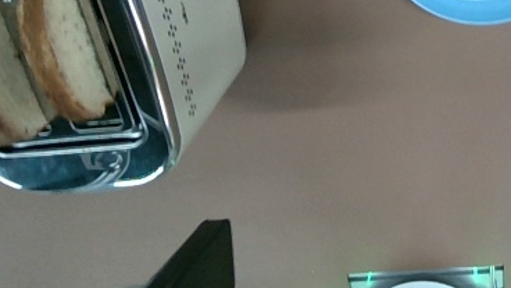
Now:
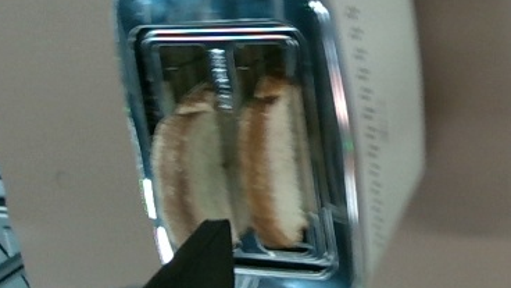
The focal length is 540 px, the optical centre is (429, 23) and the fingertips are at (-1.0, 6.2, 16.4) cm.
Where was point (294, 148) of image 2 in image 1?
[84, 31]
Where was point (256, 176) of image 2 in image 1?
[40, 54]
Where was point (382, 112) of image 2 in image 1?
out of view
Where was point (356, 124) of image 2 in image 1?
[144, 6]
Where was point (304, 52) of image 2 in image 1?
out of view
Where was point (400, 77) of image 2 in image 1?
out of view
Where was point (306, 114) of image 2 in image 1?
[92, 0]
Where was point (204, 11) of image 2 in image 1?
out of view
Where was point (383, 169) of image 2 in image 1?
[186, 46]
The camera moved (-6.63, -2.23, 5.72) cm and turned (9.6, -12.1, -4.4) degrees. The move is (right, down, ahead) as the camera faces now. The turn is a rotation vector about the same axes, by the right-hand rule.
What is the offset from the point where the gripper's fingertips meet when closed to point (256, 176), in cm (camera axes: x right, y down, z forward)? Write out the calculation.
Match in image 1: (40, 54)
Lens distortion: small
Without the rotation = (40, 54) rotated by (-9.6, 12.1, 4.4) degrees = (183, 114)
Parallax in x = 183 - 256 = -73 px
Pixels from centre = 183 - 429 = -246 px
Depth = (focal length · move right - pixels from centre · move ahead) / parallax = (540 · (-6.63) - (-246) · 5.72) / (-73) = (-3580.2 - (-1407.12)) / (-73) = -2173.08 / (-73) = 29.8 cm
Right of the camera = (x - centre x) · depth / focal length = (256 - 429) · 29.8 / 540 = -9.5 cm
Down from the camera = (y - centre y) · depth / focal length = (176 - 23) · 29.8 / 540 = 8.4 cm
From the fingertips = (right, down, depth) - fingertips = (-9.5, 8.4, 29.8) - (-1.0, 6.2, 16.4) = (-8.5, 2.2, 13.4) cm
Between the fingers? no
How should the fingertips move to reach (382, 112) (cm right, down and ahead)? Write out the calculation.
Match in image 1: out of view, so can't triangulate
Depth by eye ≈ 36.9 cm
Right of the camera = (x - centre x) · depth / focal length = (382 - 429) · 36.9 / 540 = -3.2 cm
Down from the camera = (y - centre y) · depth / focal length = (112 - 23) · 36.9 / 540 = 6.1 cm
From the fingertips = (right, down, depth) - fingertips = (-3.2, 6.1, 36.9) - (-1.0, 6.2, 16.4) = (-2.2, -0.1, 20.5) cm
Between the fingers? no
